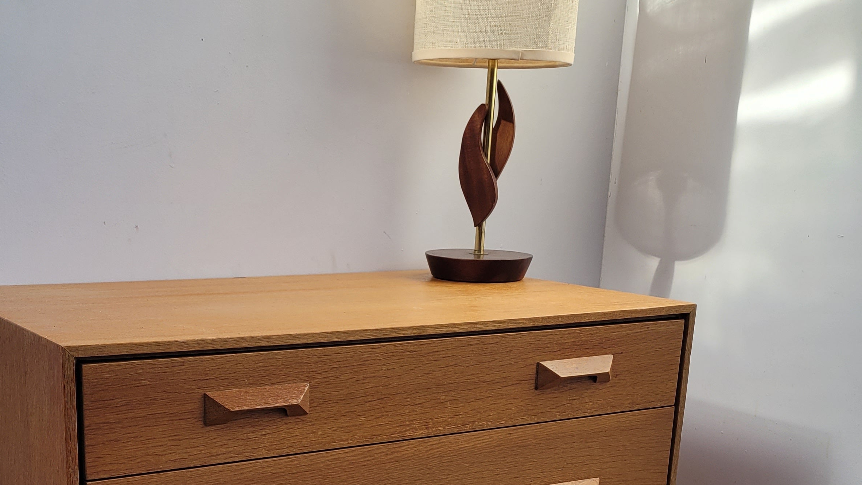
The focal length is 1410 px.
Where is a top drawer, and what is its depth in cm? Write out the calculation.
Location: (364, 391)
Endpoints: (86, 422), (677, 361)
Size in the image = √((677 - 86)² + (422 - 361)²) = 594 px
True size ≈ 65.6 cm
Distance from the camera = focal length · true size / size in the image = 1410 · 65.6 / 594 = 155.7 cm
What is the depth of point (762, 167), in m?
2.12
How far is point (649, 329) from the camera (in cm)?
179.5
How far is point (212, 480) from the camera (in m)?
1.49
